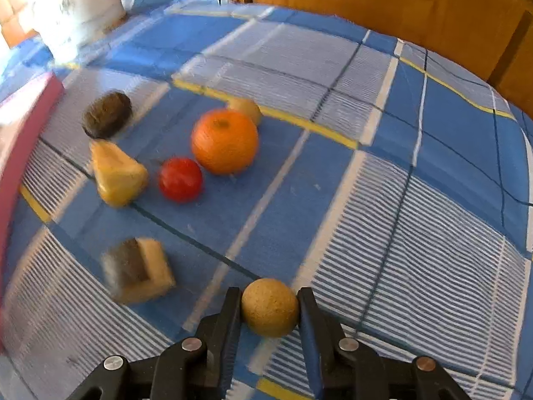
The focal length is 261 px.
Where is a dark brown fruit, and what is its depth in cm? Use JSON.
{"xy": [107, 114], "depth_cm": 15.7}
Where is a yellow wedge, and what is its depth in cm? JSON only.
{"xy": [118, 175], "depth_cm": 12.4}
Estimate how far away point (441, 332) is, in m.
0.117
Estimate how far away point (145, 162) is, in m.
0.162
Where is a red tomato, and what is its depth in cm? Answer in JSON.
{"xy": [181, 180], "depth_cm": 13.6}
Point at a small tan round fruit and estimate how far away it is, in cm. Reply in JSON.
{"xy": [270, 313], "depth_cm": 10.3}
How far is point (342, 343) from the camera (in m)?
0.078
